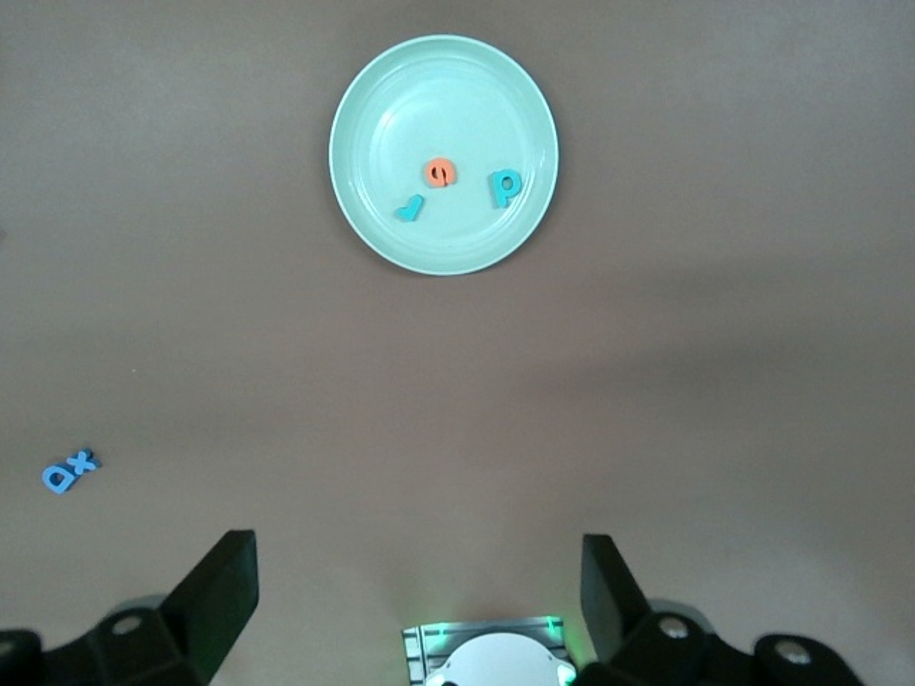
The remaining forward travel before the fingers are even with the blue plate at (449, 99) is 0.35 m.
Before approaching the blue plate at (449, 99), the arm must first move 0.00 m right and 0.24 m up.
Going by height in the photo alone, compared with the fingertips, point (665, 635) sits lower.
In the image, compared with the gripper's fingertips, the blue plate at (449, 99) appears higher.
